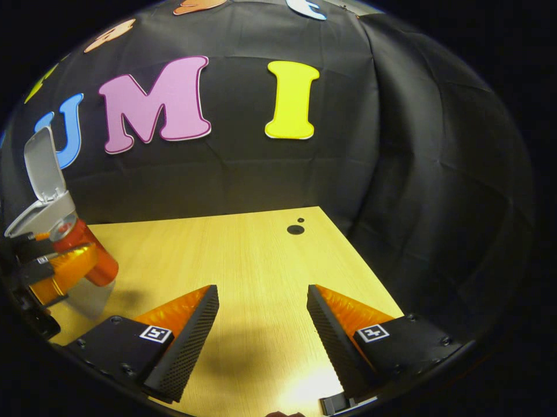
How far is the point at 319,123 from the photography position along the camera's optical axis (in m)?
0.581

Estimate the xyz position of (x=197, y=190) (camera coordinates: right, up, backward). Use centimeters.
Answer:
(-27.1, 7.0, -58.3)

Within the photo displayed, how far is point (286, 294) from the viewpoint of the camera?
0.366 m

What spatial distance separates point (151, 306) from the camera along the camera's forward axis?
27.9cm

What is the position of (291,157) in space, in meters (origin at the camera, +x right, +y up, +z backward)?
(0.048, 0.198, -0.621)

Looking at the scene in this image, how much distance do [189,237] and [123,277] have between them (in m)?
0.262

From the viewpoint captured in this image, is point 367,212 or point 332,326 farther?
point 367,212

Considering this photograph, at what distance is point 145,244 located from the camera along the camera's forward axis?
1.560 feet

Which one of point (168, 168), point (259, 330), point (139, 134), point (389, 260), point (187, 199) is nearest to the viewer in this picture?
point (259, 330)

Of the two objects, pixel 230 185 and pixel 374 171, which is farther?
pixel 374 171

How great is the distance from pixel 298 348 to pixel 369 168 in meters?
0.804

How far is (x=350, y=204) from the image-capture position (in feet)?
2.766

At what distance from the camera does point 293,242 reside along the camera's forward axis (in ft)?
1.807

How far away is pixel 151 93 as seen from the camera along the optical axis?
339 mm

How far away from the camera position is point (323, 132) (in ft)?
1.981

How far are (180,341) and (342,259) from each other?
49.3cm

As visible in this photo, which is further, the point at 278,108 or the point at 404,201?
the point at 404,201

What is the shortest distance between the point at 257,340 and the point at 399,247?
2.284ft

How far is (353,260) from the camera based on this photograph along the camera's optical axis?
1.576ft

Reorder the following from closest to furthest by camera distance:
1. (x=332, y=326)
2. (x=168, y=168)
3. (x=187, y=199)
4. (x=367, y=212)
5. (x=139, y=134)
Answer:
(x=332, y=326), (x=139, y=134), (x=168, y=168), (x=187, y=199), (x=367, y=212)

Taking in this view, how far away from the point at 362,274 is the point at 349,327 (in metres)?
0.413

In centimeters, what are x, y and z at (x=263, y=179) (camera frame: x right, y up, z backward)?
(-5.2, 11.3, -63.5)

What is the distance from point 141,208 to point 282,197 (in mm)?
542
